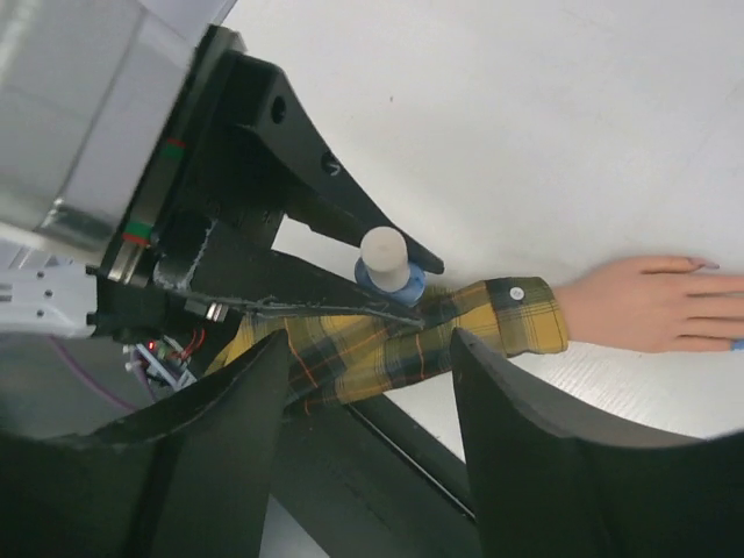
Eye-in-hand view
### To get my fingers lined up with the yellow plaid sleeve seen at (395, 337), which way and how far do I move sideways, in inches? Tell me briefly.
About 0.9 inches right, I think.

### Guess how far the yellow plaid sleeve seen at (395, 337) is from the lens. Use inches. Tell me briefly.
17.5 inches or so.

